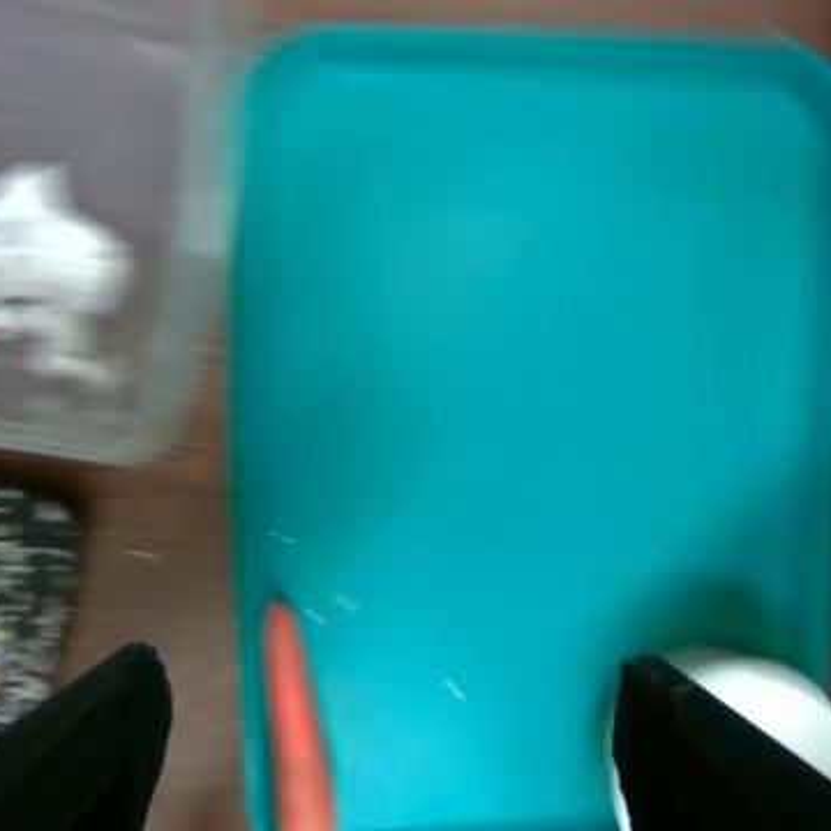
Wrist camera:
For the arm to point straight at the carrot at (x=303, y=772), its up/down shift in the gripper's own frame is 9.5 inches down.
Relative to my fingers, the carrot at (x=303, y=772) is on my left.
